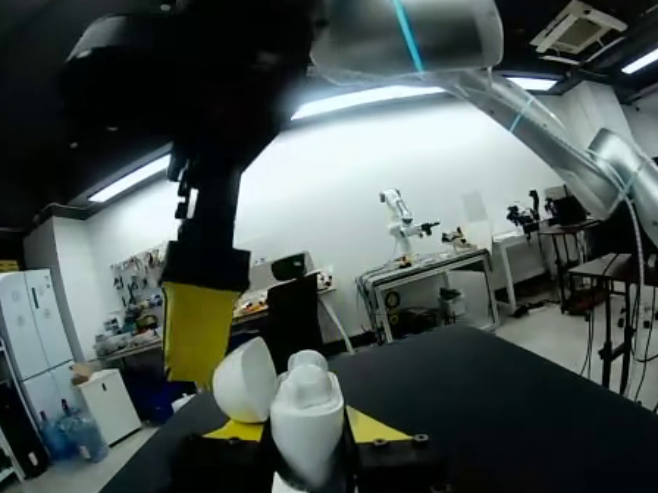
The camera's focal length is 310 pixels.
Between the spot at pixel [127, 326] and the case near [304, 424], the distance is 12.5 ft.
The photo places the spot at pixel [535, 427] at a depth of 0.8 ft.
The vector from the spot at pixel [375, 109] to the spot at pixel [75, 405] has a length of 14.3 ft.
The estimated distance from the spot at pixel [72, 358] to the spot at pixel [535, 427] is 12.8 ft.
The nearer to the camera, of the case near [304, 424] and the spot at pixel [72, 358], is the case near [304, 424].
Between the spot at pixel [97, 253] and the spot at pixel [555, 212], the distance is 16.8 ft.
